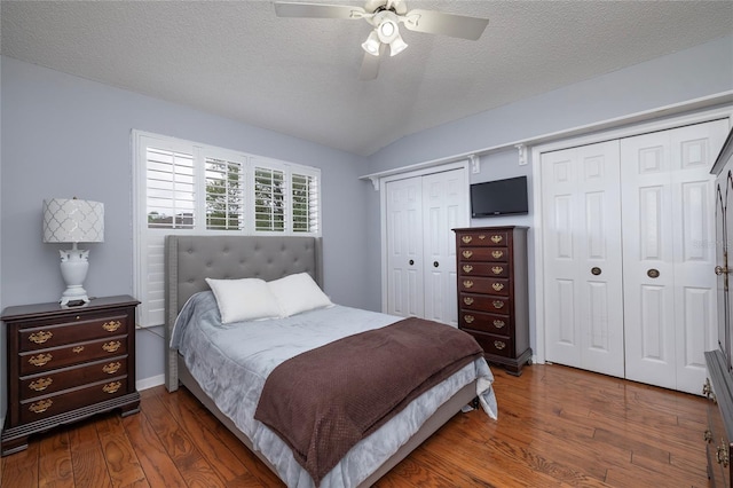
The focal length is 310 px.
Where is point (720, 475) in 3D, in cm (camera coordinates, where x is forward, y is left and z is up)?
(115, -131, -85)

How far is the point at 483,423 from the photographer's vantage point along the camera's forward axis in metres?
2.13

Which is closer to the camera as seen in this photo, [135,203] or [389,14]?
[389,14]

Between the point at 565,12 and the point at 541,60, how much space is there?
1.64 ft

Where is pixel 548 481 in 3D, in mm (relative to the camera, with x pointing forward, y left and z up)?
(1596, -927, -1213)

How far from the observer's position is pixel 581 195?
2.92 m

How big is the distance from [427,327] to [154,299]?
7.68ft

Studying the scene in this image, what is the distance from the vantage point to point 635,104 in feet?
8.48

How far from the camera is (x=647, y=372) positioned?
261cm

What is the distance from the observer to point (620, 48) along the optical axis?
2.38 meters

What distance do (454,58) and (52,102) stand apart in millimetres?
3059

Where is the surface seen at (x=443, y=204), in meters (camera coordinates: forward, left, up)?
(3.82, -0.94, 0.48)

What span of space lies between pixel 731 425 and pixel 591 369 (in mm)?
2233

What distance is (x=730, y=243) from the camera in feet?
4.20

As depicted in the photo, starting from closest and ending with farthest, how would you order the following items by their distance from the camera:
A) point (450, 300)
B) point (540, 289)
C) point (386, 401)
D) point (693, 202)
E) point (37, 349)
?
point (386, 401)
point (37, 349)
point (693, 202)
point (540, 289)
point (450, 300)

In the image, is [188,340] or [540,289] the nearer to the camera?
[188,340]

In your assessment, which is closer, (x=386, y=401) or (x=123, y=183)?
(x=386, y=401)

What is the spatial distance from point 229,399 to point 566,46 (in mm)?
3371

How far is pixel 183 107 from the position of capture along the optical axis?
115 inches

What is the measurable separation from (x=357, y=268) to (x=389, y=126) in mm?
1962

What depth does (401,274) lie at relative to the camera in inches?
168

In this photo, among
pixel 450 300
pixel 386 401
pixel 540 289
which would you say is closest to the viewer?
pixel 386 401

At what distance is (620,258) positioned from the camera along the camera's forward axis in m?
2.73
